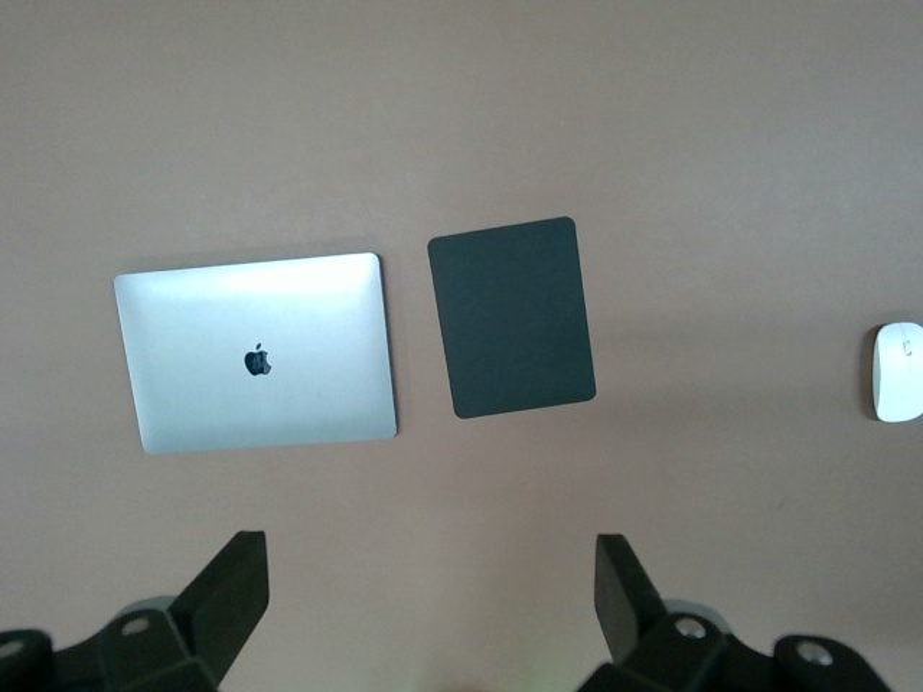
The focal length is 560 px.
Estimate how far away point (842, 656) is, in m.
0.094
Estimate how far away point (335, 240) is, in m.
0.625
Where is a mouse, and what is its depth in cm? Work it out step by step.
Position in the image: (896, 371)
Opposite edges: (897, 323), (897, 423)
Size in pixels = 423 - 323 = 100 px
Real size ~ 11.3 cm
Distance from the camera = focal length * real size / size in pixels = 560 * 11.3 / 100 = 63.3 cm
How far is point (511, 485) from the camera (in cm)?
66.2
